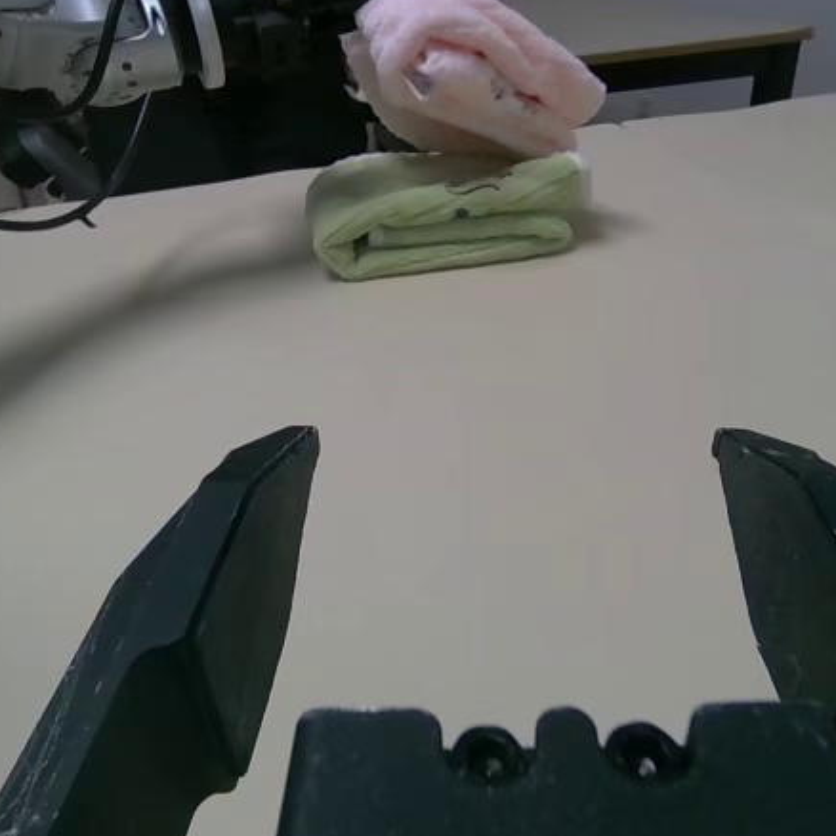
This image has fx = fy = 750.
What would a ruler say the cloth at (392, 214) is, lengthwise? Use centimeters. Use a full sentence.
Taking its longest dimension, the cloth at (392, 214) measures about 18.3cm.
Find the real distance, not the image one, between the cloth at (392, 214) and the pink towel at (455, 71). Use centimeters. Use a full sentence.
The vector from the cloth at (392, 214) to the pink towel at (455, 71) has a length of 9.3cm.
